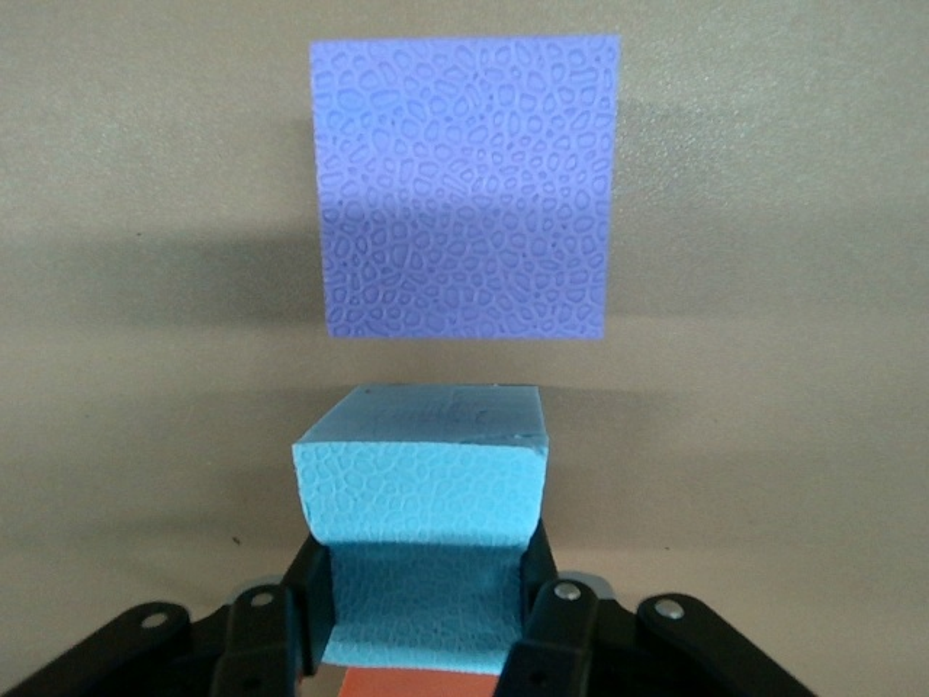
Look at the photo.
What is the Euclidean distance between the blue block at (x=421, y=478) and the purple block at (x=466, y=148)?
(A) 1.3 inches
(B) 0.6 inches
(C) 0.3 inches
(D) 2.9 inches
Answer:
(D) 2.9 inches
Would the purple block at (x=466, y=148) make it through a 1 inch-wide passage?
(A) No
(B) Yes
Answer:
(A) No
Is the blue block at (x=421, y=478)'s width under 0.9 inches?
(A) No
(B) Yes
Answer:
(A) No
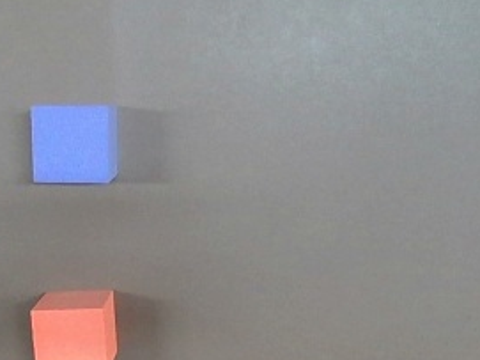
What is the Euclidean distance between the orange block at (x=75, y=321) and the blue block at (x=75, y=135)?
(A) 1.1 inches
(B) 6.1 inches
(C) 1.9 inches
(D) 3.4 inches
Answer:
(B) 6.1 inches
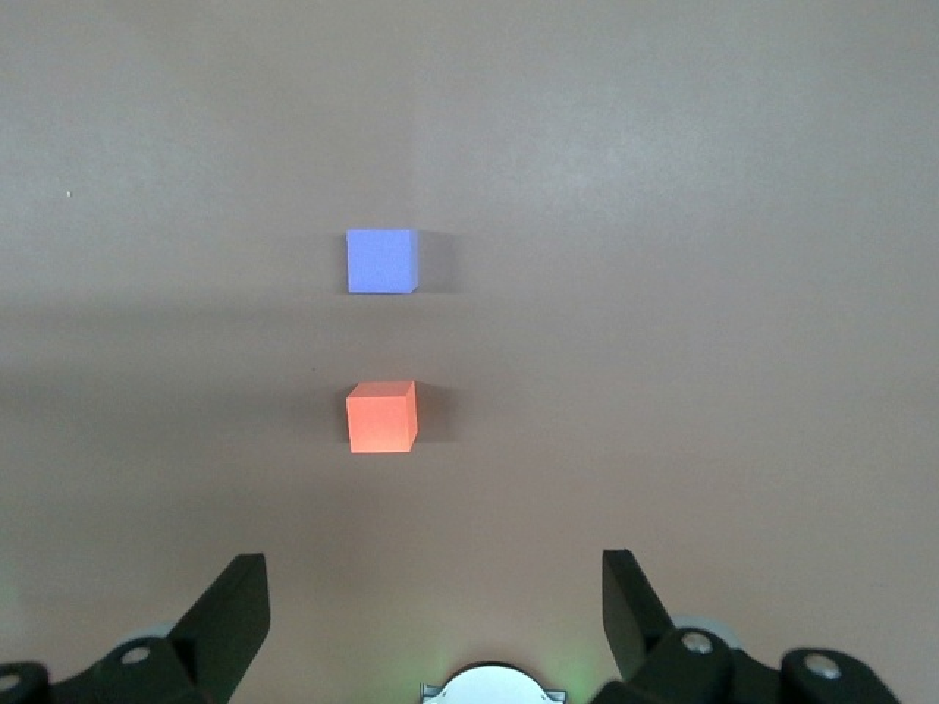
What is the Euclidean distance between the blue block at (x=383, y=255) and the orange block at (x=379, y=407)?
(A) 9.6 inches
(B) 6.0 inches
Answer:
(B) 6.0 inches
